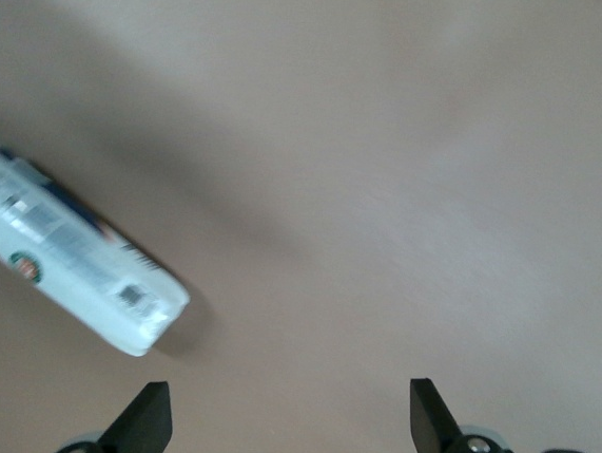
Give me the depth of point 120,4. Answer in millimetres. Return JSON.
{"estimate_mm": 377}

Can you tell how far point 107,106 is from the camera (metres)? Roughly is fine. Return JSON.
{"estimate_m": 0.39}

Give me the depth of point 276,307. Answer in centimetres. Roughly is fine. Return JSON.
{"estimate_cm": 41}

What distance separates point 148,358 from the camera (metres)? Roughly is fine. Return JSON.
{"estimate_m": 0.42}

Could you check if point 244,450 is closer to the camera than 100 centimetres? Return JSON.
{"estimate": true}

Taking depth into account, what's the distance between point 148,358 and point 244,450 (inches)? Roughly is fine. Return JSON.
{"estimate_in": 6}

